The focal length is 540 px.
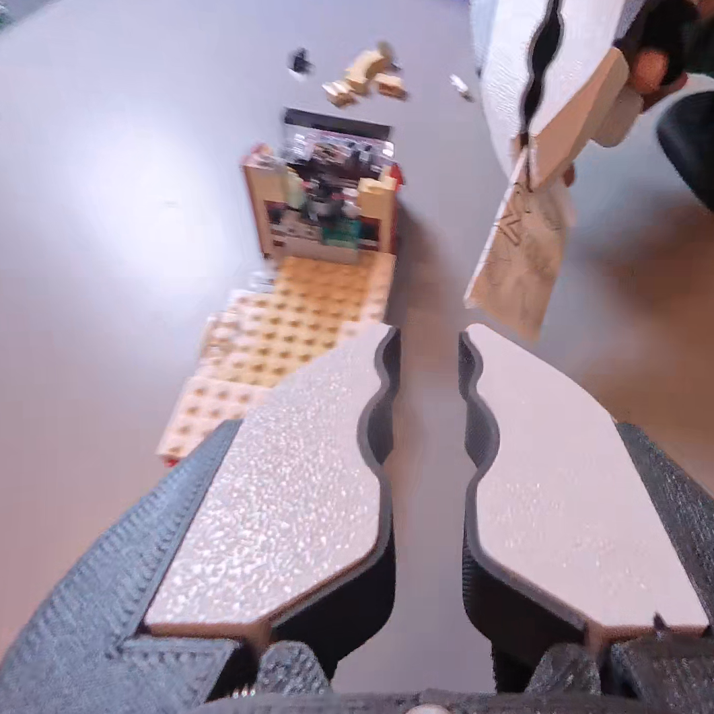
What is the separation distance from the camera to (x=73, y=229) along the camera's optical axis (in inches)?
11.45

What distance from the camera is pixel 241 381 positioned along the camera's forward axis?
0.702ft

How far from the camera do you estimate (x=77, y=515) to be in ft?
0.674

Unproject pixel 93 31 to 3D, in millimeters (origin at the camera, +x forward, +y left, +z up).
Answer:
(406, 174, 220)

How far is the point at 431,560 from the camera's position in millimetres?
191

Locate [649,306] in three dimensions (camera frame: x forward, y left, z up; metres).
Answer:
(0.261, -0.152, 0.025)

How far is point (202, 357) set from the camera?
223 millimetres

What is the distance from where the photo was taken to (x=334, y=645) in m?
0.072

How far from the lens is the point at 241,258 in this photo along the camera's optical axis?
0.917 ft

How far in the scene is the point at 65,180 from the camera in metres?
0.314

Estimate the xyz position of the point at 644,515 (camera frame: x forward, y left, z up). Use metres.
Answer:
(0.072, -0.041, -0.023)

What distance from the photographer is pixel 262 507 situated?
0.080 metres
